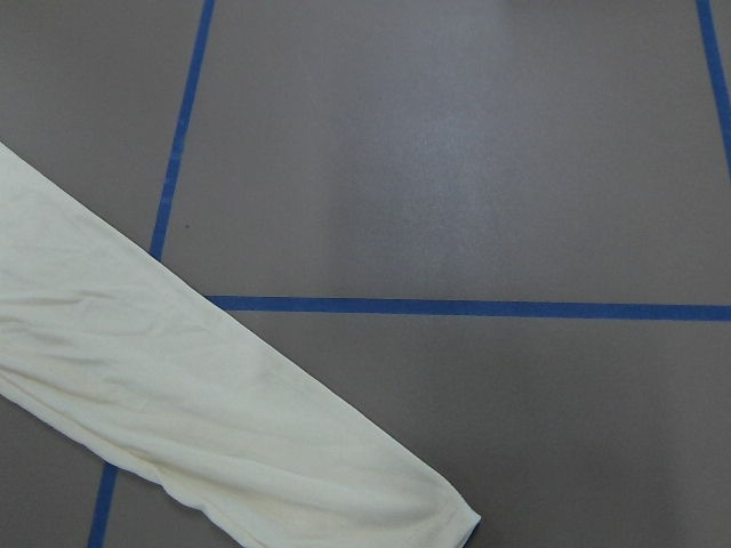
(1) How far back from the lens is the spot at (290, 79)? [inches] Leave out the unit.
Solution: 16.6
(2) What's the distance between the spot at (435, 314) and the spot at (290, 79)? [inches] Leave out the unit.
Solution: 8.8
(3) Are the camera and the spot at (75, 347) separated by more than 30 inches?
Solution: No.
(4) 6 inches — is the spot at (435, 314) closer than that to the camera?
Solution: No.
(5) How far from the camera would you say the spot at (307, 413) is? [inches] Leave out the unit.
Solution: 13.1
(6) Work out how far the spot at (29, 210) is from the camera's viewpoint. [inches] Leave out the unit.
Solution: 16.0
